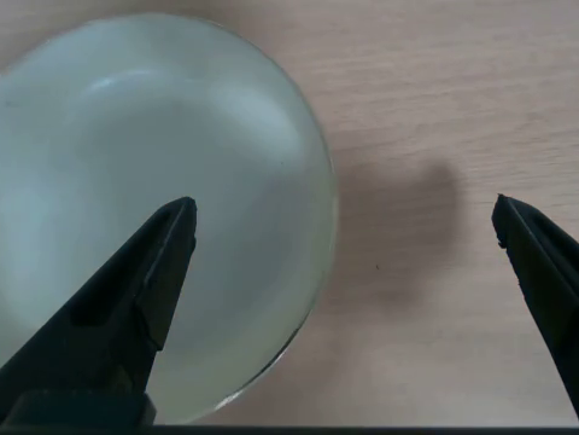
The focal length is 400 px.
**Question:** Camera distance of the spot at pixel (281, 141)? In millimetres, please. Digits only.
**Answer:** 146

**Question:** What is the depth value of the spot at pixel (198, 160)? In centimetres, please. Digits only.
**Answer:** 15.4

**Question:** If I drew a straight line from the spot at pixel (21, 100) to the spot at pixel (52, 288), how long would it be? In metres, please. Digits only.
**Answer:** 0.073

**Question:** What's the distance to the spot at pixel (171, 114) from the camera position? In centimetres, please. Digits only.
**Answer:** 15.7

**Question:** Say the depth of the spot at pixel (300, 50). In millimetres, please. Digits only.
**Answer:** 152

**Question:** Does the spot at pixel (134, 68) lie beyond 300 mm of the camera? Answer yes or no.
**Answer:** No

